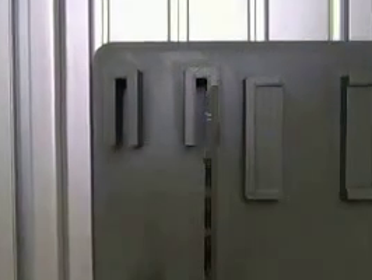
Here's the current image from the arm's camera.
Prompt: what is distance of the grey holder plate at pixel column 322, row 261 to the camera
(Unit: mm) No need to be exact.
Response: 268

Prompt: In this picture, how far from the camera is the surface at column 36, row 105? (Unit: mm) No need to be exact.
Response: 274

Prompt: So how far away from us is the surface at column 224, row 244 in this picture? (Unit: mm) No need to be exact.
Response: 267

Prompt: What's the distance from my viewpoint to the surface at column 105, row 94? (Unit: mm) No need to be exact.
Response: 245

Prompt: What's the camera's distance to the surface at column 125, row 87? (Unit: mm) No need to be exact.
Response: 255

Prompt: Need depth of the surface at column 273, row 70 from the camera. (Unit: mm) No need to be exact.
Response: 267

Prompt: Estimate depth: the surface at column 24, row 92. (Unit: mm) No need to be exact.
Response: 276

